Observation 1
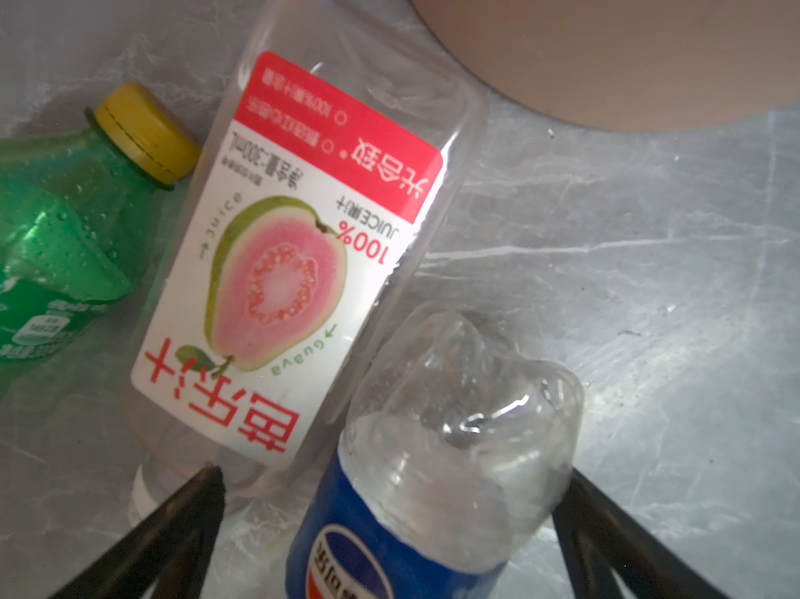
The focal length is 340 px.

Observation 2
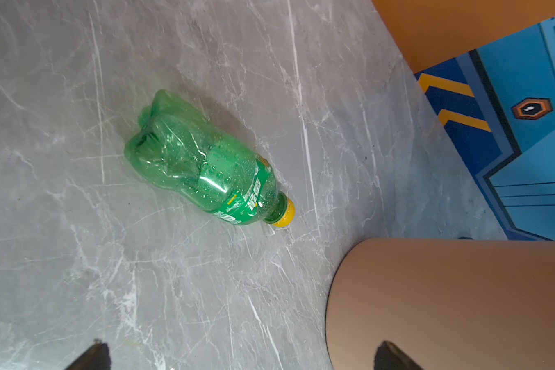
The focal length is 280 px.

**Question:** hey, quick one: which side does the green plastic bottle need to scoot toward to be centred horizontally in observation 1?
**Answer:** Right.

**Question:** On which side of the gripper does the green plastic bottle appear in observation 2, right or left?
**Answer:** Left.

